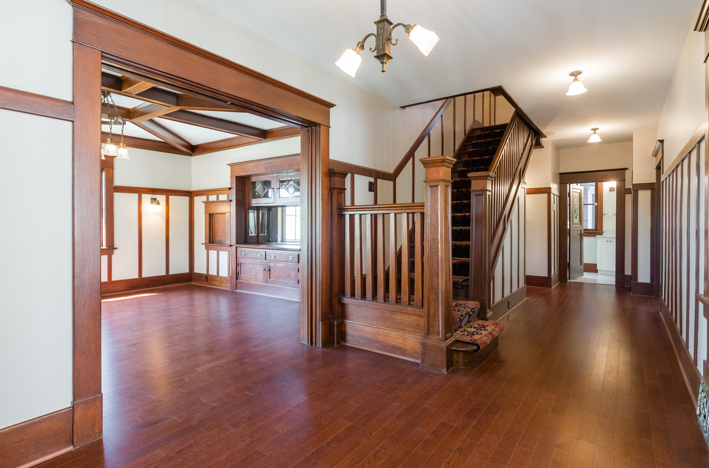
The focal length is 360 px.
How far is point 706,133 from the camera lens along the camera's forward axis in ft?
7.41

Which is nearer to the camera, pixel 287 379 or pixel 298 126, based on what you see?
pixel 287 379

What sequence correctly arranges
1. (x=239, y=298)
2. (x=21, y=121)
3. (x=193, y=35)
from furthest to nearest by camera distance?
(x=239, y=298) > (x=193, y=35) > (x=21, y=121)

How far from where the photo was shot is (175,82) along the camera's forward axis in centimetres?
257

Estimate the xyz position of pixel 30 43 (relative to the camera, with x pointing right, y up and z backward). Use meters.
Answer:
(-1.67, 0.98, -1.88)

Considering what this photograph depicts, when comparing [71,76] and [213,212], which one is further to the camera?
[213,212]

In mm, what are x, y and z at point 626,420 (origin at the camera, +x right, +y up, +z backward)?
(1707, -1170, -2281)

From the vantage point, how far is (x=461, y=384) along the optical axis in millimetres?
2801

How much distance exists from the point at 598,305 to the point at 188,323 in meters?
5.92

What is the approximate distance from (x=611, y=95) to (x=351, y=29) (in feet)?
12.4

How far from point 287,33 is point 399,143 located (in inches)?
91.1

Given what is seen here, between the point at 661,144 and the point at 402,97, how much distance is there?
3927 millimetres

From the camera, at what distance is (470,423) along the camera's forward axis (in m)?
2.24

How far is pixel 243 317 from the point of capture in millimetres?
4902

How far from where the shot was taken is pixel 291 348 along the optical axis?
3.63 m

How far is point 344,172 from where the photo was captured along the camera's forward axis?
12.2 ft

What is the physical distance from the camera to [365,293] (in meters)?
3.83

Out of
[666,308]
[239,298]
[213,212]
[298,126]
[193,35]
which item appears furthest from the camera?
[213,212]

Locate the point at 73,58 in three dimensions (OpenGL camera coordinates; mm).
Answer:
(-1555, 973, -2014)

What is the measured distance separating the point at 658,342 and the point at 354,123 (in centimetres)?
403

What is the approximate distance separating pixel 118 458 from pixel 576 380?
3.15m

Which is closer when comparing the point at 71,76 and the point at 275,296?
the point at 71,76

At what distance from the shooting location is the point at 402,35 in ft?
10.6
